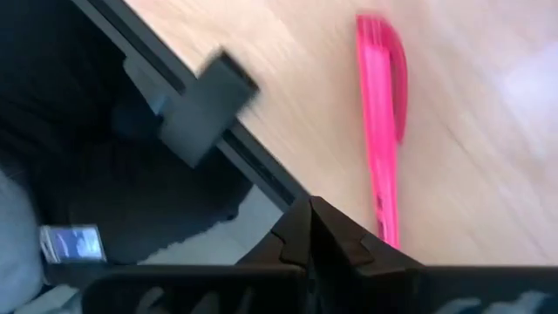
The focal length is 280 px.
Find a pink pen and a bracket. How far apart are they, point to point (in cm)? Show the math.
Pink pen: at (382, 113), depth ≈ 11.0 cm
Bracket: at (200, 104), depth ≈ 12.2 cm
Offset in the image plane ≈ 7.4 cm
Depth offset = 12.2 − 11.0 = 1.2 cm
Straight-line distance = √(offset in the image plane² + depth offset²) = √(7.4² + 1.2²) = 7.5 cm
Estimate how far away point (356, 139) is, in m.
0.121
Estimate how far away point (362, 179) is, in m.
0.127
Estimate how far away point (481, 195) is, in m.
0.121
